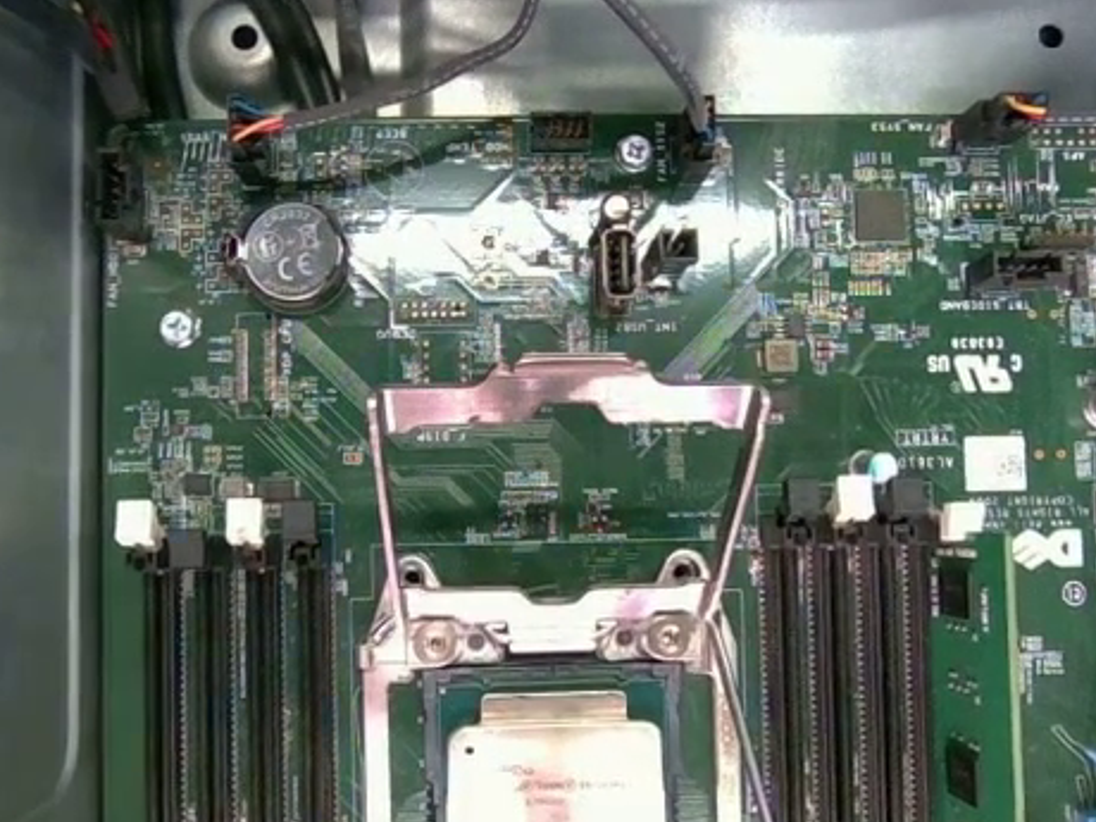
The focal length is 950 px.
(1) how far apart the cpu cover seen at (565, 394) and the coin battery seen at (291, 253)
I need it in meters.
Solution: about 0.079m
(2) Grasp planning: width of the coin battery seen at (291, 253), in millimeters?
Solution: about 22mm
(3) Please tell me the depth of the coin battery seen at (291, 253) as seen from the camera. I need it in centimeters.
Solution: about 18.9cm
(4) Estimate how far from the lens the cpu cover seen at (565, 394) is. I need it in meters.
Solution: about 0.141m
